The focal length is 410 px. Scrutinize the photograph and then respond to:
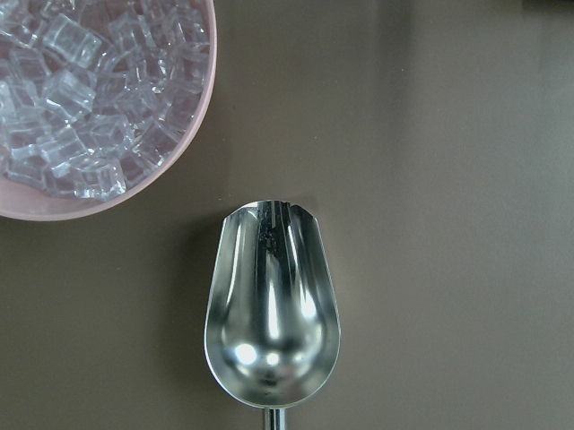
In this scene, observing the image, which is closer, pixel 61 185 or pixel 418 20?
pixel 61 185

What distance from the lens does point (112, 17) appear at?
0.273m

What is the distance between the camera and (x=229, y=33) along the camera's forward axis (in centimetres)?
31.8

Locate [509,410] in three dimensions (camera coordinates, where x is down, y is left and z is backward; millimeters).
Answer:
(162, -182, -339)

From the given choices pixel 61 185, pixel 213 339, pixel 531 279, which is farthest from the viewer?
pixel 531 279

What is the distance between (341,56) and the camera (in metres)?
0.318

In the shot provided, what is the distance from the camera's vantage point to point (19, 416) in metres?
0.348

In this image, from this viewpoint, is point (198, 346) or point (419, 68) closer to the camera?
point (419, 68)

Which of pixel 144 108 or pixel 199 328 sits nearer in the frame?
pixel 144 108

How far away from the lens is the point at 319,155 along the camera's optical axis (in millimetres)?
325

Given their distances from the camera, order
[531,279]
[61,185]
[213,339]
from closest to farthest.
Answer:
[61,185]
[213,339]
[531,279]

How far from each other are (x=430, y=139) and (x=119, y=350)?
0.303 meters

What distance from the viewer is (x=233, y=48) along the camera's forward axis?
319mm

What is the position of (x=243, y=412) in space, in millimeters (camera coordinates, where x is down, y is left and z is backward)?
(165, 37, -344)

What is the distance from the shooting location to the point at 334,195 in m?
0.327

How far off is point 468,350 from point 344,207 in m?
0.154

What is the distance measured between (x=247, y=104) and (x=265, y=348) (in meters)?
0.188

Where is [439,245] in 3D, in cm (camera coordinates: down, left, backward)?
(2.6, -12.0, -32.9)

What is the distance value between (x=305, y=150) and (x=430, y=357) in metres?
0.196

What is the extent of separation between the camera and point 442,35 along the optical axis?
0.315m

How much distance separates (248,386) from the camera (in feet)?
0.986

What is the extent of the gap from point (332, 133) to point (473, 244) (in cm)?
14.2

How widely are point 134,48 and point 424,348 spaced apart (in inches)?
12.24
